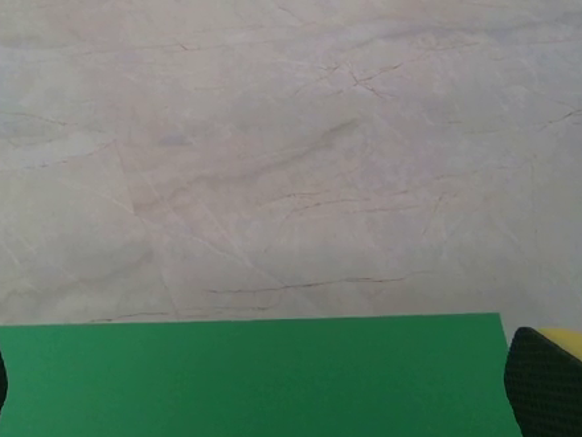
Going 79 millimeters along the direction the fingers point: short of the green sheet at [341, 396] still?
=> Nope
Is the green sheet to your left, gripper-wise?
=> Nope
